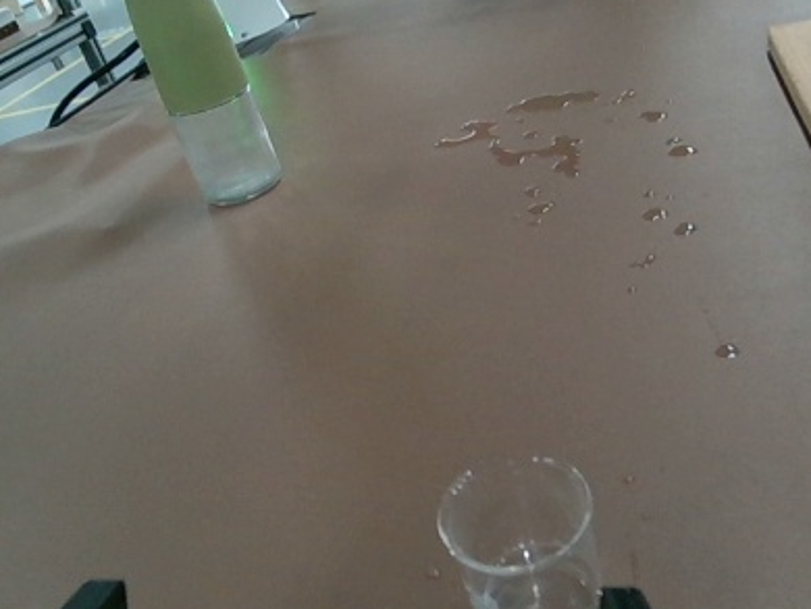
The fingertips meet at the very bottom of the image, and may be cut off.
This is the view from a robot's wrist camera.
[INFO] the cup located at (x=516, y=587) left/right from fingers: Right: 0.040 m.
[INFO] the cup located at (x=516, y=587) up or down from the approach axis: Down.
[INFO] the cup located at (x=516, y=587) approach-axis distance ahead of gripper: 0.078 m.
